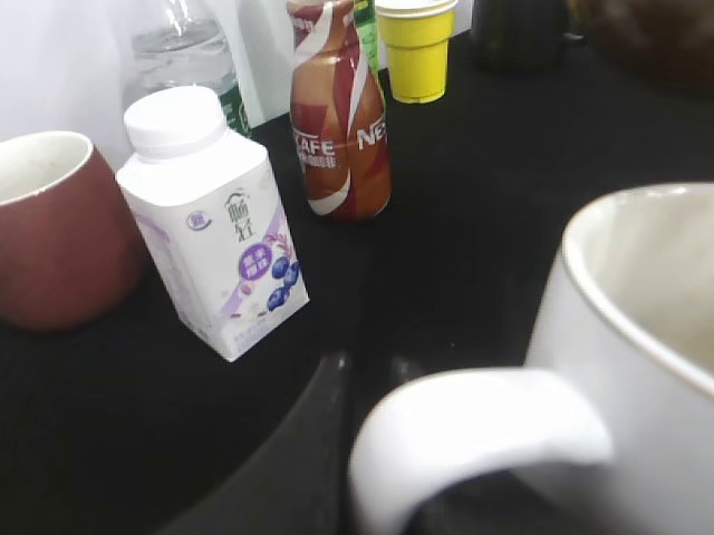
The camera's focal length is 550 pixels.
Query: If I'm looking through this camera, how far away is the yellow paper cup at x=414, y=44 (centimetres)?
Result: 46.2 cm
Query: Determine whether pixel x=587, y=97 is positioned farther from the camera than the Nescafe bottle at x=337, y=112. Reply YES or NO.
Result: YES
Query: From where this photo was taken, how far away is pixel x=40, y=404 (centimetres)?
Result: 26.2 cm
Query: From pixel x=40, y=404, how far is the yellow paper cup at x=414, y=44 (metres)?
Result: 0.373 m
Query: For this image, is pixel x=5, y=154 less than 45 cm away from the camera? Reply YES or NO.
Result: YES
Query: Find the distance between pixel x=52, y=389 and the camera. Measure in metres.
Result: 0.268 m
